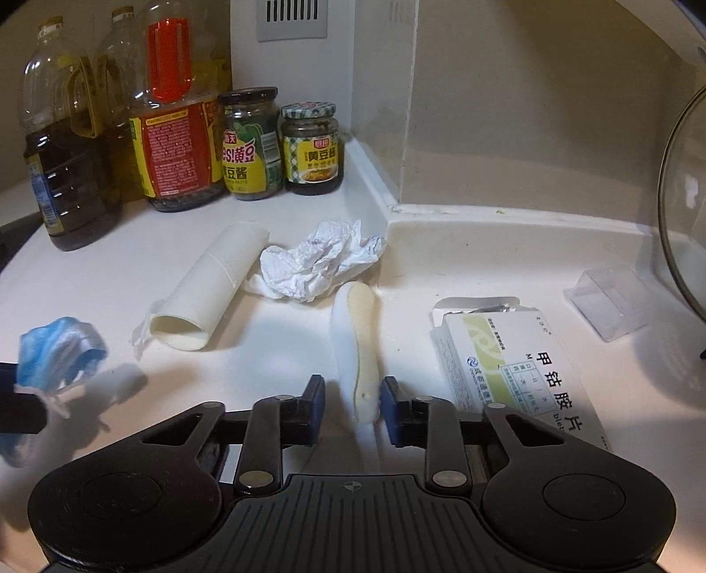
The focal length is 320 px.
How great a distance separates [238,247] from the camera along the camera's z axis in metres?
0.220

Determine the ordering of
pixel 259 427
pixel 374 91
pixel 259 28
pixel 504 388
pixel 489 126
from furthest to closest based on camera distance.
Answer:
1. pixel 259 28
2. pixel 374 91
3. pixel 489 126
4. pixel 504 388
5. pixel 259 427

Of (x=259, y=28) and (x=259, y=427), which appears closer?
(x=259, y=427)

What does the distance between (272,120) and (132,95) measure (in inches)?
6.60

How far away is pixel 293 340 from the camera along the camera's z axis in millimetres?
196

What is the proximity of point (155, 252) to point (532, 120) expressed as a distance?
32.9 cm

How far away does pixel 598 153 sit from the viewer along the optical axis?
0.190 metres

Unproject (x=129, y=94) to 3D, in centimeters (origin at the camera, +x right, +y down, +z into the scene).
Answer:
(-24.5, -23.3, 24.9)

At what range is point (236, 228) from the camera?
0.239 m

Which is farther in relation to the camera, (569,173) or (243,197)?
(243,197)

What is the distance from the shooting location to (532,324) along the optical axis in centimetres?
17.8

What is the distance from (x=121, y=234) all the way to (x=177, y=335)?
0.204 m

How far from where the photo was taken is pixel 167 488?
0.048 m

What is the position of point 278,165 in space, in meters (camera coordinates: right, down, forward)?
(-0.078, -0.151, 0.333)

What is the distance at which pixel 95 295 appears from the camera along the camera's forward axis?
0.222 m

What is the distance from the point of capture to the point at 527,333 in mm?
172

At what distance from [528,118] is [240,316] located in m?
0.236

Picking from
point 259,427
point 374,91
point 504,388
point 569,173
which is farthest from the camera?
point 374,91

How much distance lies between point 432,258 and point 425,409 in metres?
0.147

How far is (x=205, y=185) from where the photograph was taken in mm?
325

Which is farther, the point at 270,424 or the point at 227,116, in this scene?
the point at 227,116

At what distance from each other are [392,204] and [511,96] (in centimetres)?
11.2

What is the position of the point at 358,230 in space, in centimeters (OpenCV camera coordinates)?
(0.5, -4.6, 20.5)
